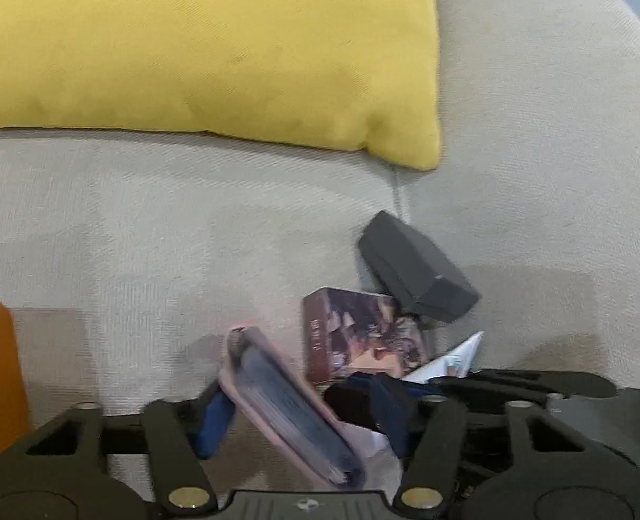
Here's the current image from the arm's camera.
Need to know the nearer one: pixel (629, 213) or pixel (495, 500).
=> Pixel (495, 500), it seems.
Checking: how far is pixel (517, 219) from my camera right now?
=> Close to 26.9 cm.
Where along the depth axis is pixel (579, 79), counting from the camera?
=> Looks like 24.1 cm.
Pixel (77, 327) or pixel (550, 341), which one's closer?
=> Pixel (77, 327).
